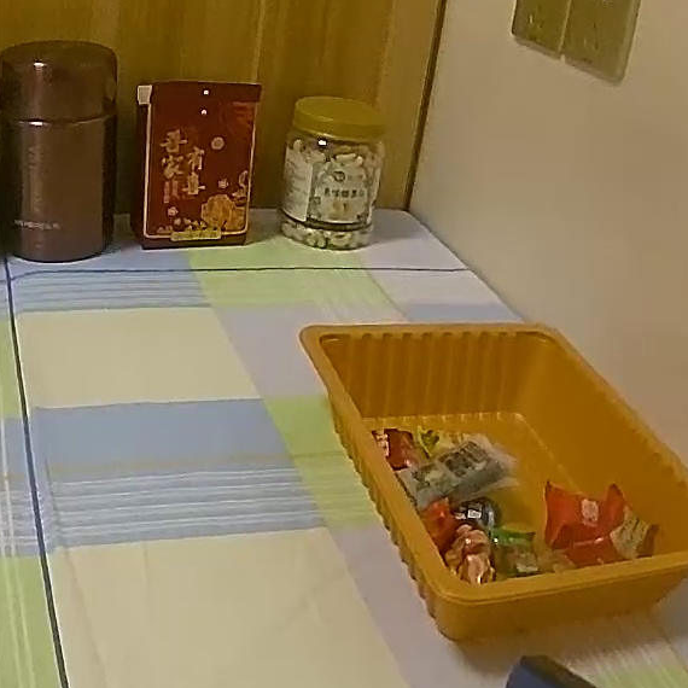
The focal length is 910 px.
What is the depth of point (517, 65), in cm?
77.9
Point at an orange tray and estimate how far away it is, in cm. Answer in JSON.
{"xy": [431, 363], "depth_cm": 65.0}
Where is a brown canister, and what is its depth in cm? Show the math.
Pixel: (57, 152)
Endpoints: (1, 151), (114, 151)
Apparent size = 114 - 1 = 113 px
Physical size ≈ 10.4 cm
Distance from the camera = focal length * physical size / apparent size = 910 * 10.4 / 113 = 83.8 cm
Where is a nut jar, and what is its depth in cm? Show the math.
Pixel: (334, 173)
Endpoints: (282, 168), (381, 178)
Apparent size = sqrt((381 - 282)^2 + (178 - 168)^2) = 100 px
Physical size ≈ 10.0 cm
Distance from the camera = focal length * physical size / apparent size = 910 * 10.0 / 100 = 91.0 cm
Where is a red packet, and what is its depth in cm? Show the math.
Pixel: (198, 164)
Endpoints: (138, 164), (252, 163)
Apparent size = sqrt((252 - 138)^2 + (164 - 163)^2) = 114 px
Physical size ≈ 11.0 cm
Distance from the camera = focal length * physical size / apparent size = 910 * 11.0 / 114 = 87.8 cm
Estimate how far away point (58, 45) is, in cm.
77.8
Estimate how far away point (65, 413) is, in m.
0.64
